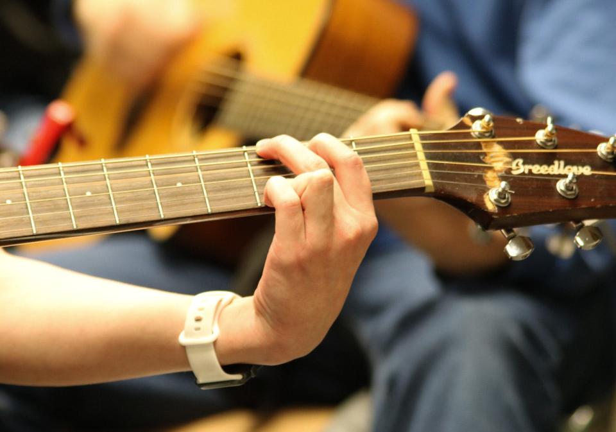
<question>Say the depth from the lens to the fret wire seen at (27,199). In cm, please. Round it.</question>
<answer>73</answer>
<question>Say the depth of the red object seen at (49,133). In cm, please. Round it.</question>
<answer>113</answer>
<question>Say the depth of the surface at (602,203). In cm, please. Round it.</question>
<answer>76</answer>
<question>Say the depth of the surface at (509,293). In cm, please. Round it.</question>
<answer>101</answer>
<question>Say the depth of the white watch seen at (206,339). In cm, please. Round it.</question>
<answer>74</answer>
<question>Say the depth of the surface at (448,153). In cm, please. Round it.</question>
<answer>76</answer>
